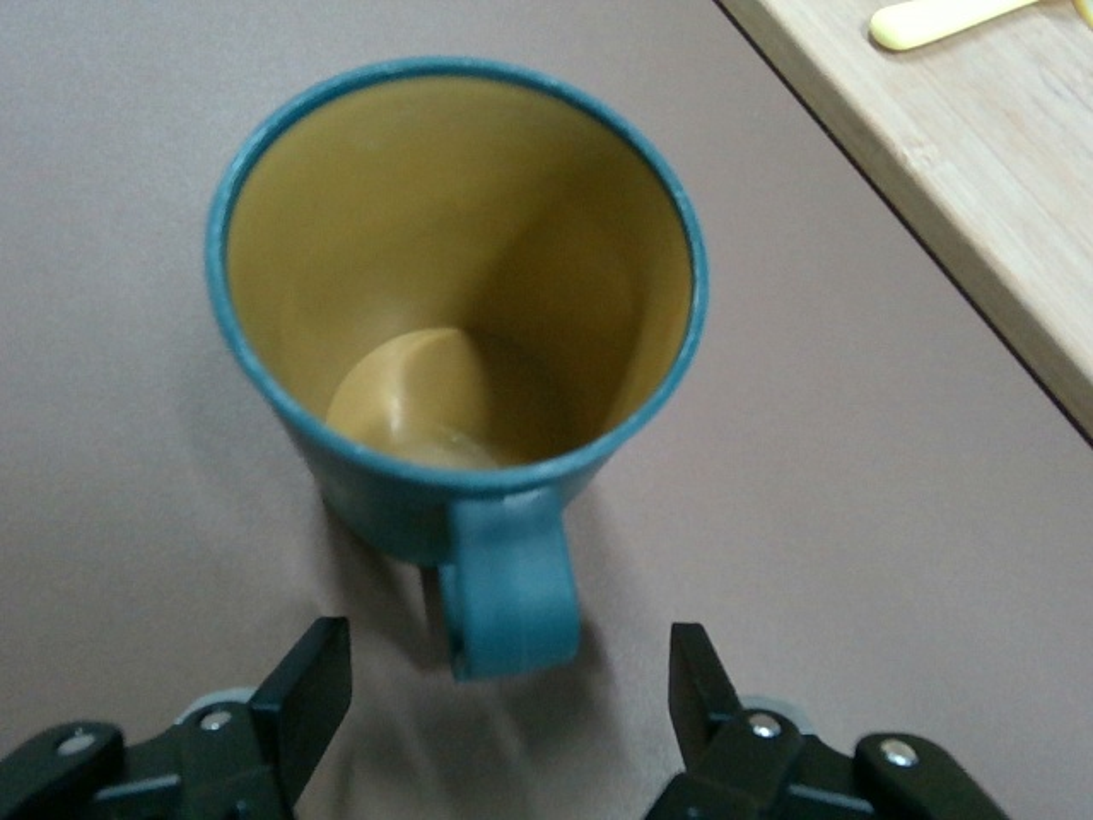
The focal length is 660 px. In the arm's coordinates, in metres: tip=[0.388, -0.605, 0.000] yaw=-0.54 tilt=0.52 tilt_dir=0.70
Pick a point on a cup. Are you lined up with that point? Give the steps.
Cup: pixel (456, 257)
Spot straight below the gripper: (510, 667)
Offset right in the picture ≈ -0.018 m
Offset up in the picture ≈ 0.102 m
Picture right, in the arm's axes = (cos(yaw), sin(yaw)) = (cos(-0.54), sin(-0.54)) = (0.858, -0.514)
Picture up, in the arm's axes = (-sin(yaw), cos(yaw)) = (0.514, 0.858)
Move = offset right × picture right + offset up × picture up = -0.018 × (0.858, -0.514) + 0.102 × (0.514, 0.858) = (0.037, 0.097) m
Target = tip + move = (0.388, -0.605) + (0.037, 0.097) = (0.425, -0.508) m
Length of the move = √(0.037² + 0.097²) = 0.104 m
Lined up (within 0.02 m)? 0.104 ≥ 0.02, so no
